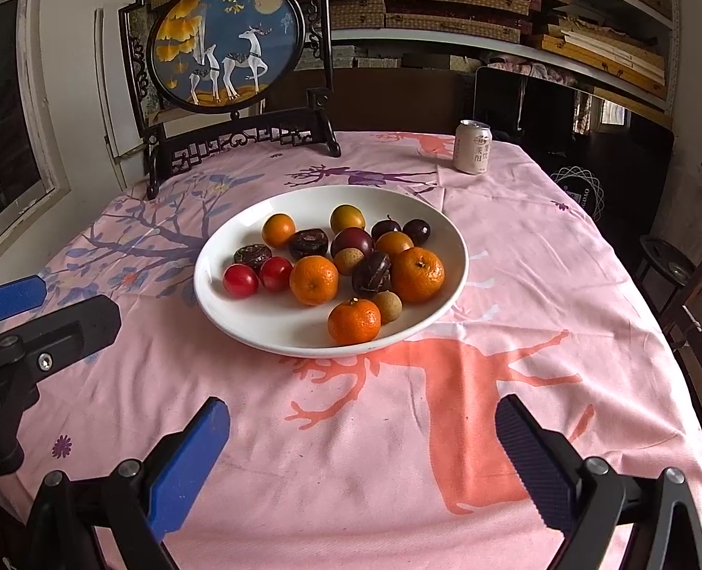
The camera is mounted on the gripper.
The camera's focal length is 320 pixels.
Taking depth into account, what's the distance between the counter at (553, 259) and the spot at (437, 560)?
Answer:
Close to 32.5 centimetres.
Give me the range from the camera to the white plate at (264, 327).
Answer:
25.7 centimetres.
which of the counter at (553, 259) and the spot at (490, 320) does the camera see from farther away
Answer:
That's the counter at (553, 259).
